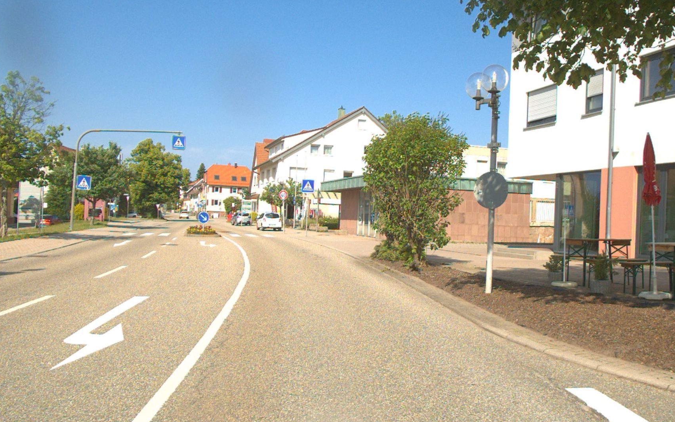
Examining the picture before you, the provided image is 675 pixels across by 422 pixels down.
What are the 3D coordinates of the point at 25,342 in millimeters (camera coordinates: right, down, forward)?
(-3363, 1351, 6965)

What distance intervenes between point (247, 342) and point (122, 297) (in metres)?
4.15

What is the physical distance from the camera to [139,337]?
7.45 m

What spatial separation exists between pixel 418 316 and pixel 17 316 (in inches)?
216

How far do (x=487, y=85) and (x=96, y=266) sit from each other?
10.7 m

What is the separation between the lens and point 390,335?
786 centimetres

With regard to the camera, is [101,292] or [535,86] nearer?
[101,292]

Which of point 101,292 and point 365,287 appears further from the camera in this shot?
point 365,287

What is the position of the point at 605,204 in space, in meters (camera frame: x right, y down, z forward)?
(7.83, -0.19, 18.41)

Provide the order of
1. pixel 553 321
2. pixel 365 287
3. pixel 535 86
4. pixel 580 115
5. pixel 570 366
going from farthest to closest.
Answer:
pixel 535 86 > pixel 580 115 > pixel 365 287 > pixel 553 321 > pixel 570 366

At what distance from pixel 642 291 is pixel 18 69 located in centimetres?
2473

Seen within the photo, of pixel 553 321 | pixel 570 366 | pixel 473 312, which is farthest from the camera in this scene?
pixel 473 312

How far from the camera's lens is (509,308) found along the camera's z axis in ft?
30.8

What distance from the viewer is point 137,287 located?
468 inches

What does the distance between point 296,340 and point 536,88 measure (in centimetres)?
1719

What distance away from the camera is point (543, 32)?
6651 mm

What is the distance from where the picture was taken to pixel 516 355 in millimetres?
6753

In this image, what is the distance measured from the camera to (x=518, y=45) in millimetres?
8644

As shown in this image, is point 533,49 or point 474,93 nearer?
point 533,49

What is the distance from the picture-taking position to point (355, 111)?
2752 inches

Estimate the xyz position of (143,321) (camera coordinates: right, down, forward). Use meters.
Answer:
(-2.56, 1.39, 8.50)

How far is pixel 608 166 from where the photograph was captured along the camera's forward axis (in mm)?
18383

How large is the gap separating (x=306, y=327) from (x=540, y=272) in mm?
7057
